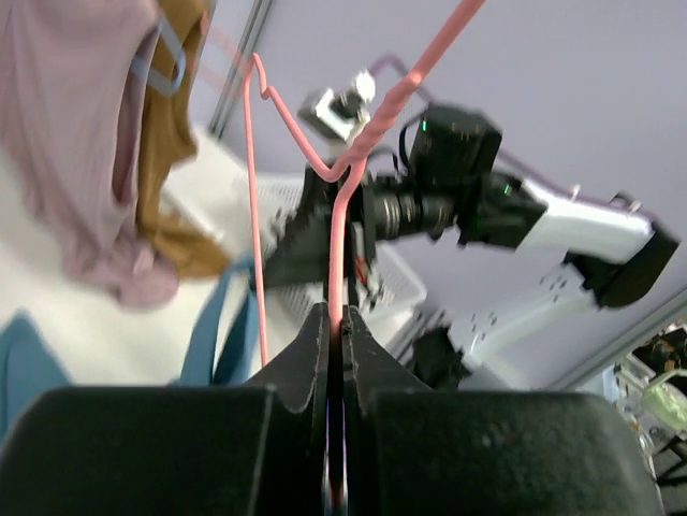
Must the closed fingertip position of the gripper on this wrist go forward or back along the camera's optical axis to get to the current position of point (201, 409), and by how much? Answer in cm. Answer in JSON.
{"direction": "back", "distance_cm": 11.6}

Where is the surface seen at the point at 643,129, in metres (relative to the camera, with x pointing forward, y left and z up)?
(0.670, -0.484, 0.214)

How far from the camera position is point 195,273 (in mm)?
658

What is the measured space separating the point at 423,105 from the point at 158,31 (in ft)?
1.87

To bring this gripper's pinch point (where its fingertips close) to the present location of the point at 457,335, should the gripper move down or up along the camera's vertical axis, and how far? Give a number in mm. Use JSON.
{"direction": "down", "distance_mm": 90}

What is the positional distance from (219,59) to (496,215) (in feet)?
2.73

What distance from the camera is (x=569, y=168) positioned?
0.74 meters

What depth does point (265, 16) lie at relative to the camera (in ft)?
3.09

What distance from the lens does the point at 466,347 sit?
23.60 inches

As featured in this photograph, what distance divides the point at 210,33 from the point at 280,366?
0.99 meters

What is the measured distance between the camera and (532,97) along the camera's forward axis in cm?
73.1

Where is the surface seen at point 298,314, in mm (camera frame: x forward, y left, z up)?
(685, 75, -86)

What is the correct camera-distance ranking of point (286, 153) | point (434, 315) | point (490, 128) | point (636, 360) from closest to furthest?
point (490, 128) < point (434, 315) < point (286, 153) < point (636, 360)

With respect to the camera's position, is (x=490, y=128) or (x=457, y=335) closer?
(x=490, y=128)

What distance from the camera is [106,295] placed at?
563 mm

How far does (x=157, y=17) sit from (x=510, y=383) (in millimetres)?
870

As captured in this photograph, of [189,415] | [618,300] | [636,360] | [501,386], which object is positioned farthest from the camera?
[636,360]

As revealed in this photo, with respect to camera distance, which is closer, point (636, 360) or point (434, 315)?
point (434, 315)

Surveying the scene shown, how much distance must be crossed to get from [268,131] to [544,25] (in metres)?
0.63

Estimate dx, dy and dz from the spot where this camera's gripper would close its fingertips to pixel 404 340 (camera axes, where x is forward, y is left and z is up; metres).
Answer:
(0.680, -0.119, -0.136)

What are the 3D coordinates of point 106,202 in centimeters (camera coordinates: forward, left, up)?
(45.7, 26.3, 6.5)

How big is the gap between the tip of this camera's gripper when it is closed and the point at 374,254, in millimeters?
206

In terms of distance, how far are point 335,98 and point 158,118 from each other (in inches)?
11.01

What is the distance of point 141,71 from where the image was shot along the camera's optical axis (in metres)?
0.39

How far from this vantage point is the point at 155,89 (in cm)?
47.7

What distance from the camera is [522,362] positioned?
90.3 cm

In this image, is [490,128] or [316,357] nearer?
[316,357]
